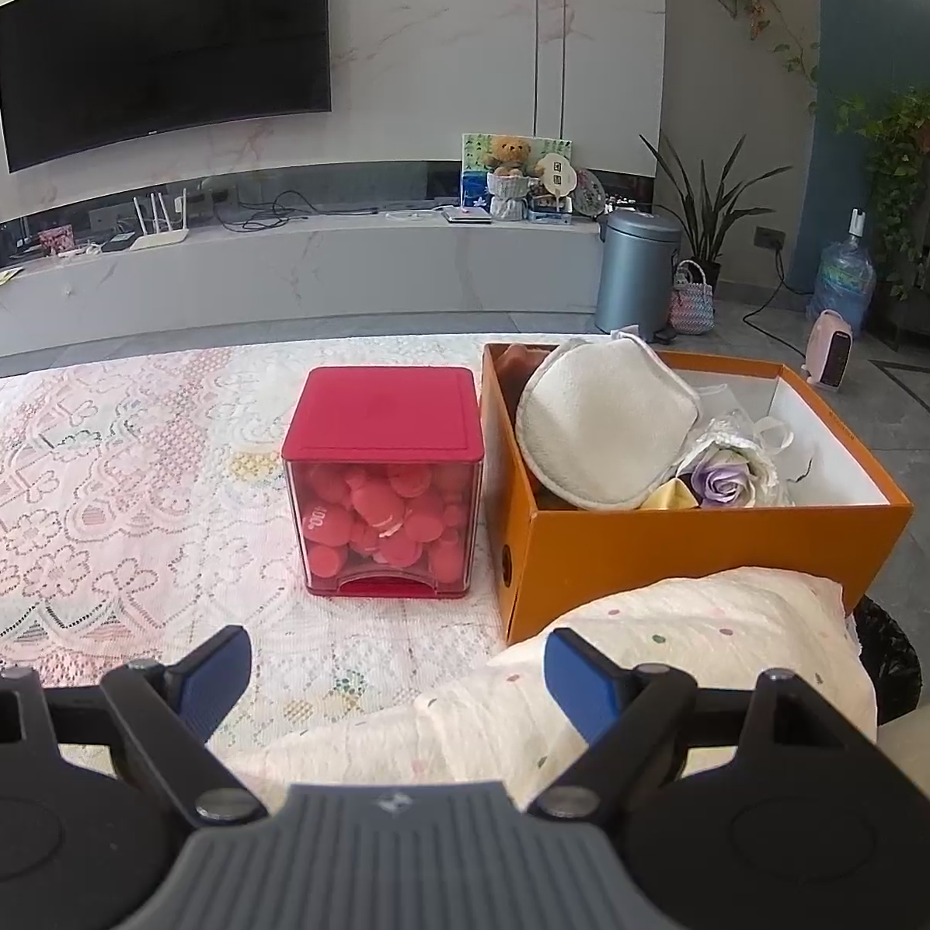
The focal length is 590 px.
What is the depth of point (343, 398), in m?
0.383
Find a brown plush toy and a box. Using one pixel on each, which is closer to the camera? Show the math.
Brown plush toy: at (510, 150), depth ≈ 170.2 cm
Box: at (384, 445), depth ≈ 34.0 cm
Depths: 34.0 < 170.2
Closer: box
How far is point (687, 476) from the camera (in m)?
0.385
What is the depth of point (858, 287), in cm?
177.1
